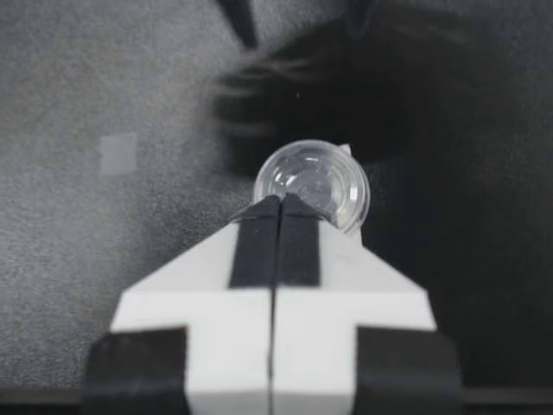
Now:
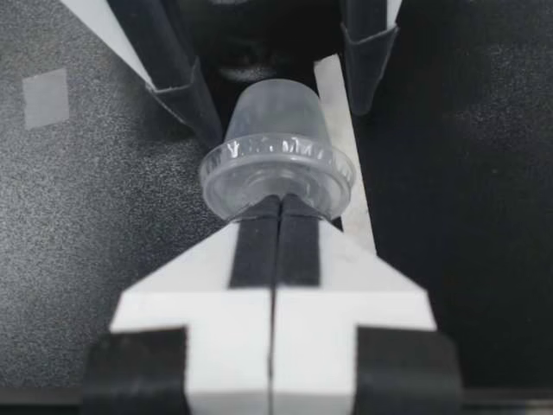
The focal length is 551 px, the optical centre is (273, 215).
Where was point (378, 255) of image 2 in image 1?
hidden
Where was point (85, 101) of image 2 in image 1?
[152, 156]
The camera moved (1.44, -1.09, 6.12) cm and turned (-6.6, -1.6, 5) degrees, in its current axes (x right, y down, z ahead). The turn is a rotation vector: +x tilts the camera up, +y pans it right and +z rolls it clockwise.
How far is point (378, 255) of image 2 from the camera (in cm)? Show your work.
In image 1: hidden, so can't triangulate
Depth by eye ≈ 18.1 cm
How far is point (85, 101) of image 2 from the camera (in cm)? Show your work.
In image 1: (152, 156)
Lens distortion: small
Without the rotation = (152, 156) rotated by (6.6, 1.6, -5) degrees = (158, 102)
Disparity in x = 158 - 85 = 73 px
Pixels from centre = 158 - 273 = -115 px
Depth = (focal length * move right - pixels from centre * move ahead) / disparity = (551 * 1.44 - (-115) * 6.12) / 73 = (793.44 - (-703.8)) / 73 = 1497.24 / 73 = 20.5 cm
